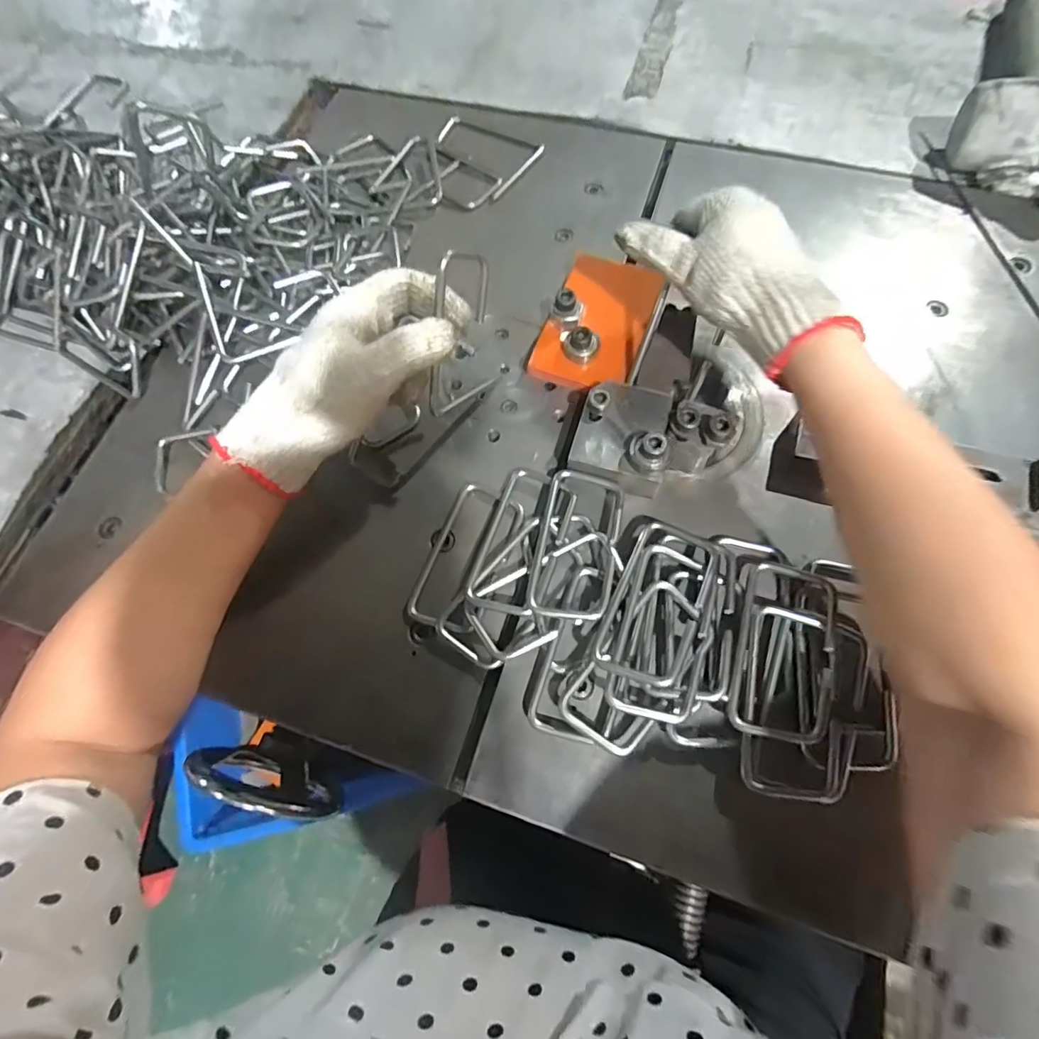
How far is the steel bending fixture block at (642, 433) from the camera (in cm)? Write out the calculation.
Endpoints: (579, 413), (731, 456)
Real span ≈ 11.0 cm
Apparent span = √((731 - 579)² + (456 - 413)²) = 158 px
Focal length ≈ 530 px
Distance = focal length × real span / apparent span = 530 × 11.0 / 158 = 36.9 cm
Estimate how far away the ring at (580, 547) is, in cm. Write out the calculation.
Endpoints: (593, 476), (565, 621)
Real span ≈ 9.7 cm
Apparent span = √((593 - 565)² + (621 - 476)²) = 148 px
Distance = focal length × real span / apparent span = 530 × 9.7 / 148 = 34.7 cm
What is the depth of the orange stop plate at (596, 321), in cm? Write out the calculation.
Endpoints: (619, 263), (571, 389)
Real span ≈ 10.8 cm
Apparent span = √((619 - 571)² + (389 - 263)²) = 135 px
Distance = focal length × real span / apparent span = 530 × 10.8 / 135 = 42.4 cm
